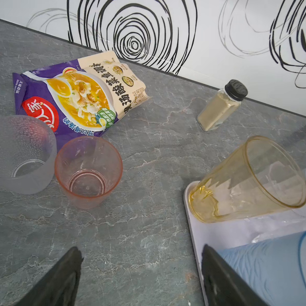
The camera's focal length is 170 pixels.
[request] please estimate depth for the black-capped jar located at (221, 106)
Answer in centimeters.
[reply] 35.0
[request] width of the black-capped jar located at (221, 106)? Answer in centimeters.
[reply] 5.3
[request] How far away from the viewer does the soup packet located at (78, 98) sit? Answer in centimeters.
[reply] 30.9
